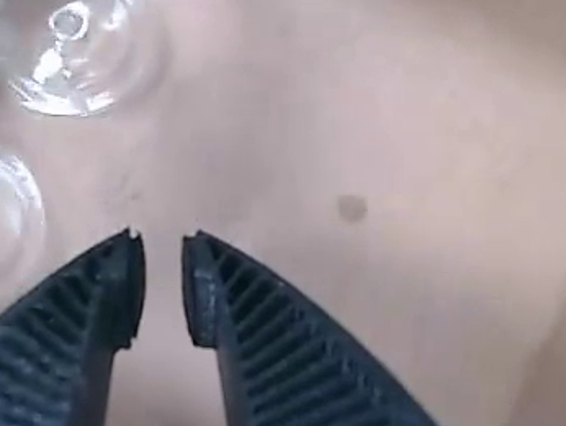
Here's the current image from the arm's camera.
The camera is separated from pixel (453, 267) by 212 mm.
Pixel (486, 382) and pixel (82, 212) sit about 120 mm from each other.
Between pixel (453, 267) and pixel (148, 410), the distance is 93 mm.
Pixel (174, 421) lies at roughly 205 mm from the camera.
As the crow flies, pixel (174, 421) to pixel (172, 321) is 27 mm.
